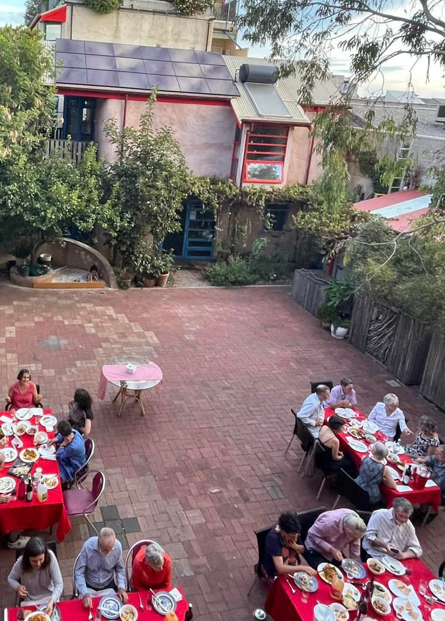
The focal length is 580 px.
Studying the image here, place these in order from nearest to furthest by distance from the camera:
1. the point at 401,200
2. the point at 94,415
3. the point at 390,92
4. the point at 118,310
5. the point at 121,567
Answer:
1. the point at 121,567
2. the point at 94,415
3. the point at 118,310
4. the point at 401,200
5. the point at 390,92

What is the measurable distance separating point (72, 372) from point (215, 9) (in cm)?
2147

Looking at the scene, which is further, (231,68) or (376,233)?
(231,68)

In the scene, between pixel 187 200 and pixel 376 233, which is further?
pixel 187 200

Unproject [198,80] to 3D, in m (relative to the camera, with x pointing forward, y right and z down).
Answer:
(19.22, -0.77, -7.33)

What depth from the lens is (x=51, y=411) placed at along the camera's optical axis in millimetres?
8954

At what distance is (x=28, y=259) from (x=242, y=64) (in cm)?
1053

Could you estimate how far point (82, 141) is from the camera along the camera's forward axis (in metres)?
19.5

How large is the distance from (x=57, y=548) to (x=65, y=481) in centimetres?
79

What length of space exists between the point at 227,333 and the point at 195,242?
21.4 feet

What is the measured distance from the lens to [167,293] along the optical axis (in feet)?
53.9

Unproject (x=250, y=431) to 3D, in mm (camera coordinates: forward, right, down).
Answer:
(9465, 463, 2008)

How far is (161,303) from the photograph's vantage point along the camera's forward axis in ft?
51.0

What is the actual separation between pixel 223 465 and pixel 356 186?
16.0m

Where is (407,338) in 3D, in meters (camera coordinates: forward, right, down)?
(12.08, 3.85, 0.59)

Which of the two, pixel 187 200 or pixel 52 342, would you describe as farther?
pixel 187 200

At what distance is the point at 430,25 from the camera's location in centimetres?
1103

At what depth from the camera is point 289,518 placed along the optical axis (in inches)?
222

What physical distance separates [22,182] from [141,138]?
348 centimetres

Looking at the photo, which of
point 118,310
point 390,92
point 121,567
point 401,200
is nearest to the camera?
point 121,567

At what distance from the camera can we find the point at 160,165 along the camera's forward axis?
1560 centimetres

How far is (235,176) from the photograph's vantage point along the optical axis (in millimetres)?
19265

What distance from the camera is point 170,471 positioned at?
321 inches
